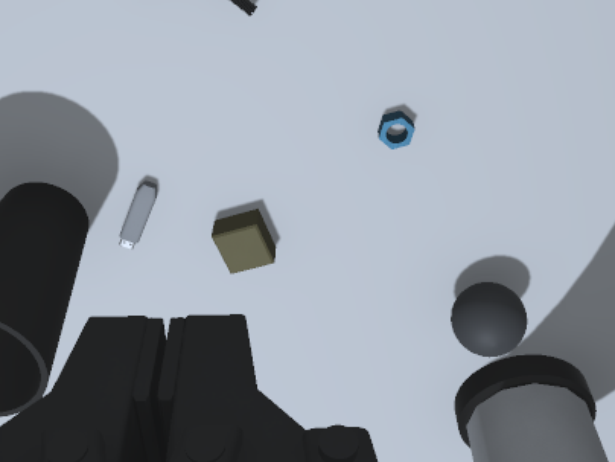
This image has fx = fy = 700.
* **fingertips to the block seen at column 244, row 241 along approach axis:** 23 centimetres
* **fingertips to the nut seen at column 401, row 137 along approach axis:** 24 centimetres
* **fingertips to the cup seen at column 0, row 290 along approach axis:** 16 centimetres
